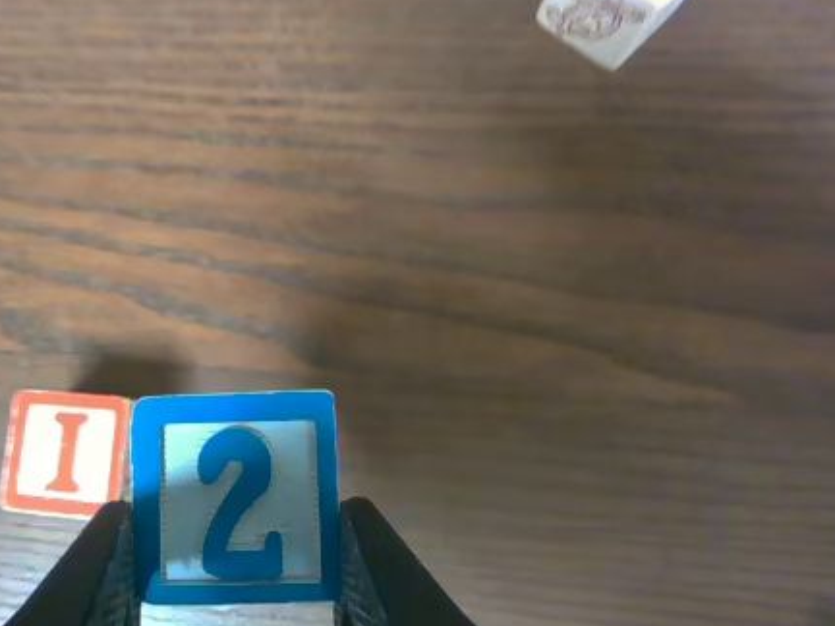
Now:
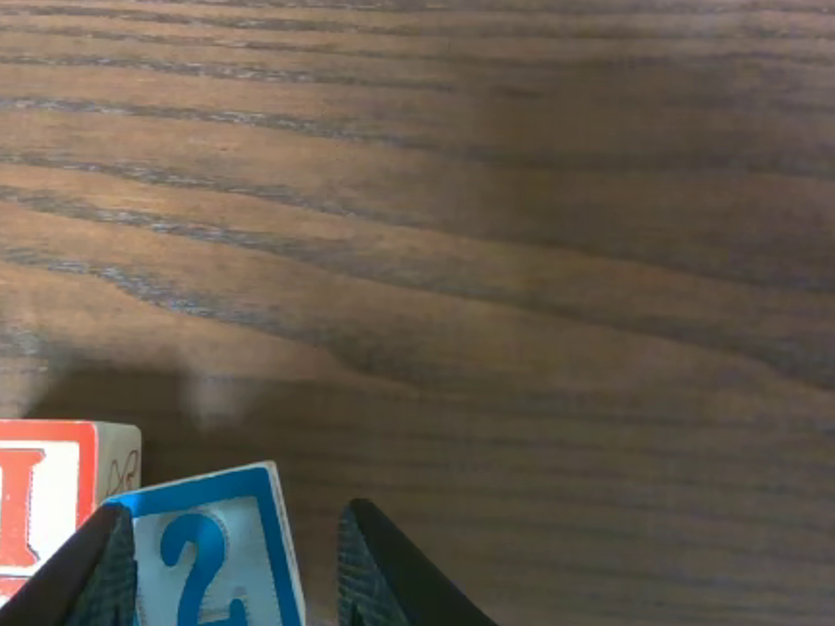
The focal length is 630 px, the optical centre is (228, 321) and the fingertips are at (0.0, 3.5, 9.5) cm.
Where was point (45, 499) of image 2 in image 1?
[87, 449]
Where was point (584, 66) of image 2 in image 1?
[477, 132]
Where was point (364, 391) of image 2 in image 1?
[313, 377]
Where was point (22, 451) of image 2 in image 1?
[73, 414]
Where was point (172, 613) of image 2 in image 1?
[200, 537]
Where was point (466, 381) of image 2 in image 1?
[386, 369]
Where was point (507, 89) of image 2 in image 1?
[418, 150]
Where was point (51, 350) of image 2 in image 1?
[81, 349]
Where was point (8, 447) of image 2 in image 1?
[63, 411]
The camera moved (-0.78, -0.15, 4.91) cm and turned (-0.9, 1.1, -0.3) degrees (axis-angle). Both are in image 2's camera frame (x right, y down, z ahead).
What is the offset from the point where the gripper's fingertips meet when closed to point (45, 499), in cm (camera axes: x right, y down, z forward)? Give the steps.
Same point in image 1: (87, 449)
Lens distortion: small
Corrected for the turn = (87, 449) rotated by (0.9, -1.1, 0.3) degrees = (74, 439)
Disparity in y = 439 - 499 = -60 px
Pixels from centre = 439 - 321 = 118 px
Depth = (focal length · move down - pixels from centre · move ahead) / disparity = (630 · (-0.15) - 118 · 4.91) / (-60) = (-94.5 - 579.38) / (-60) = -673.88 / (-60) = 11.2 cm
Right of the camera = (x - centre x) · depth / focal length = (45 - 228) · 11.2 / 630 = -3.3 cm
Down from the camera = (y - centre y) · depth / focal length = (499 - 321) · 11.2 / 630 = 3.2 cm
Offset = (right, down, depth) - fingertips = (-3.3, 3.2, 11.2) - (0.0, 3.5, 9.5) = (-3.3, -0.3, 1.7) cm
Between the fingers? no
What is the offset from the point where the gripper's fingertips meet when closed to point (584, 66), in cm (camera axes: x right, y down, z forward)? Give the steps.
Same point in image 1: (477, 132)
Lens distortion: small
Corrected for the turn = (477, 132) rotated by (0.9, -1.1, 0.3) degrees = (465, 124)
Disparity in x = 465 - 584 = -119 px
Pixels from centre = 465 - 228 = 237 px
Depth = (focal length · move right - pixels from centre · move ahead) / disparity = (630 · (-0.78) - 237 · 4.91) / (-119) = (-491.4 - 1163.67) / (-119) = -1655.07 / (-119) = 13.9 cm
Right of the camera ≈ 8.0 cm
Down from the camera ≈ -5.7 cm
Offset = (right, down, depth) - fingertips = (8.0, -5.7, 13.9) - (0.0, 3.5, 9.5) = (8.0, -9.2, 4.4) cm
Between the fingers? no
